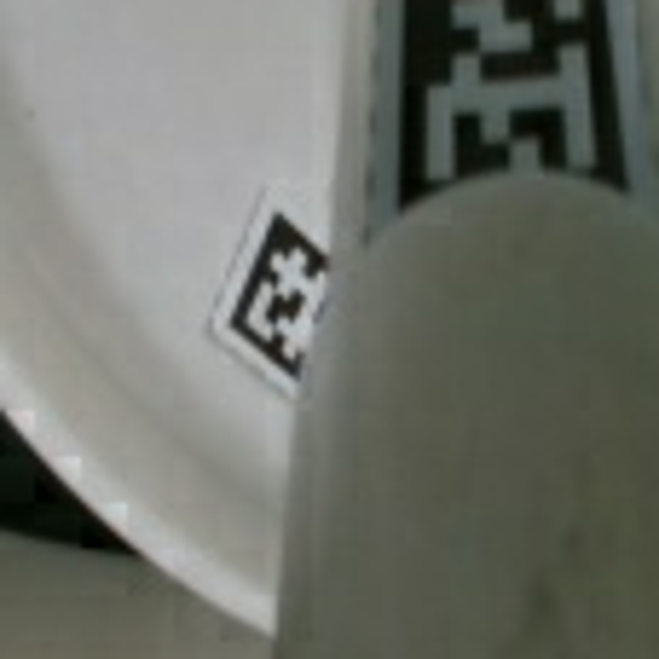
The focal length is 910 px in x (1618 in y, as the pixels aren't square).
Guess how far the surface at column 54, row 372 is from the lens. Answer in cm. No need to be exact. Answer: 18 cm.
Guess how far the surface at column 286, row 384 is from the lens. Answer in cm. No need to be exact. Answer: 18 cm.
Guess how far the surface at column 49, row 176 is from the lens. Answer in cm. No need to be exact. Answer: 17 cm.
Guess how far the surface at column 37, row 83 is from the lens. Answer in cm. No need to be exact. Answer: 16 cm.
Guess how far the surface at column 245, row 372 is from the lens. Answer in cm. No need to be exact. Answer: 18 cm.
